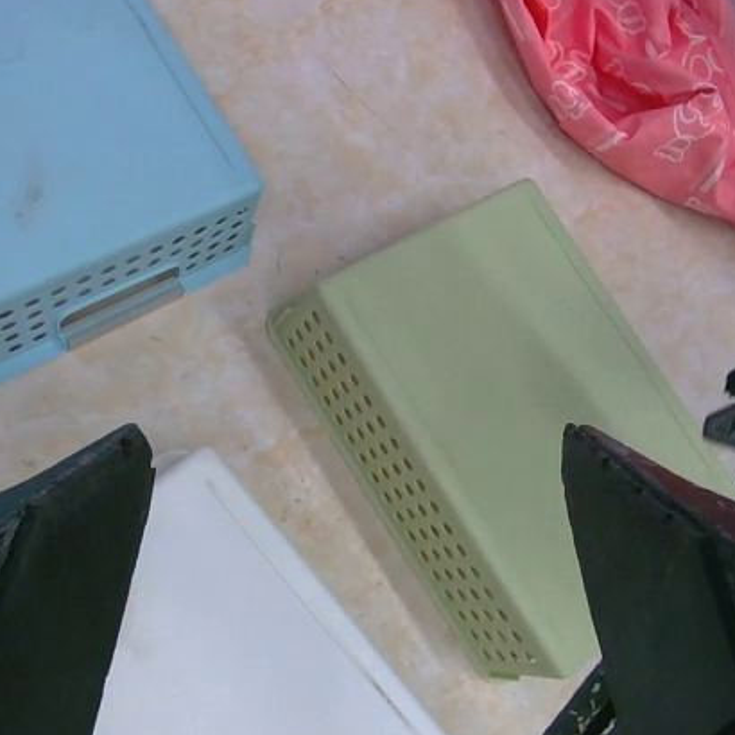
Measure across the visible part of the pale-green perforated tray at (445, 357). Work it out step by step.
Actual size ≈ 21.0 cm
Opposite edges: (383, 518), (645, 351)
Size in the image = √((645 − 383)² + (518 − 351)²) = 311 px
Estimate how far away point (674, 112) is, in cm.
56.7
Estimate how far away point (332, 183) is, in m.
0.531
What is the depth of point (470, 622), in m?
0.440
